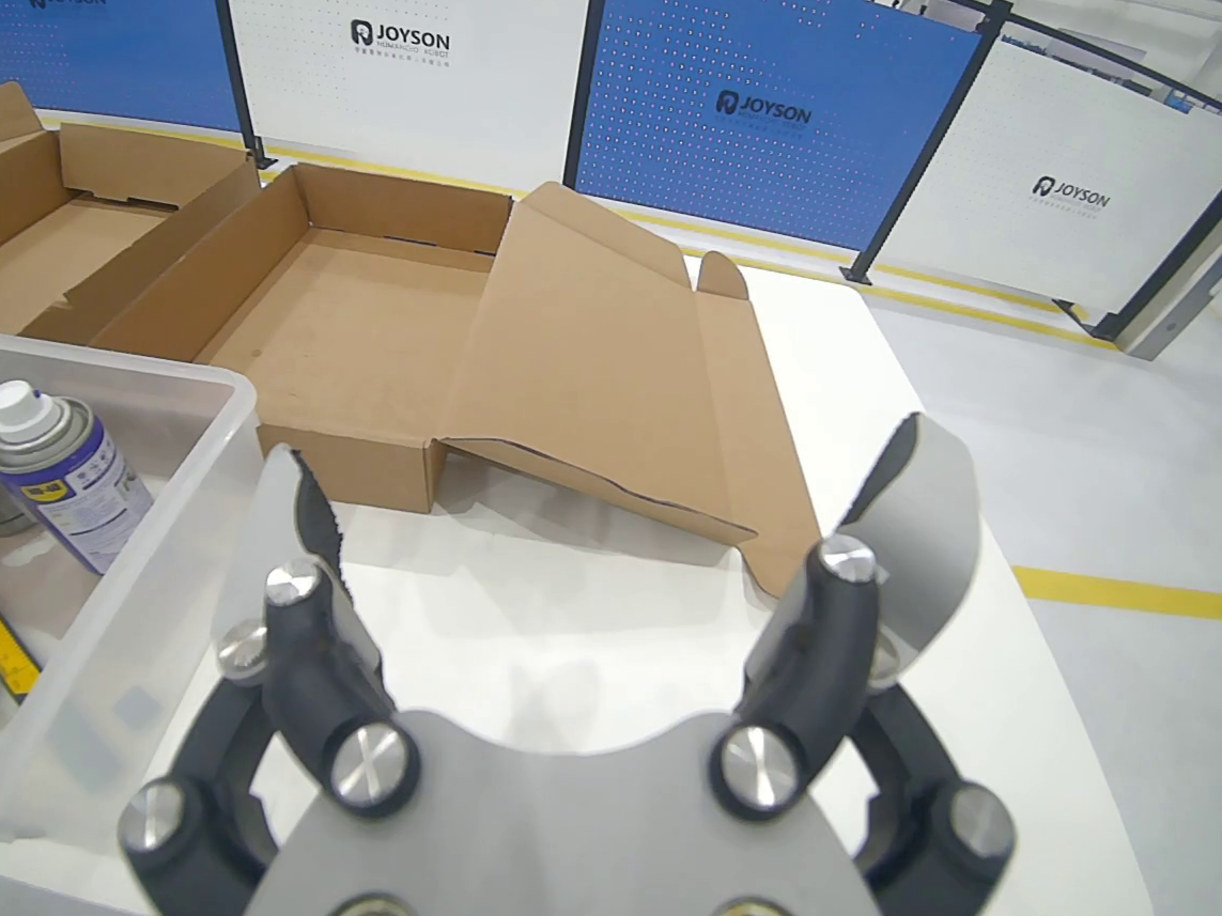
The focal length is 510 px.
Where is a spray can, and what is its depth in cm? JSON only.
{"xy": [50, 449], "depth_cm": 19.9}
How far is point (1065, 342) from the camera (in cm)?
237.5
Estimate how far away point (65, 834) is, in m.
0.159
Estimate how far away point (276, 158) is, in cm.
232.2
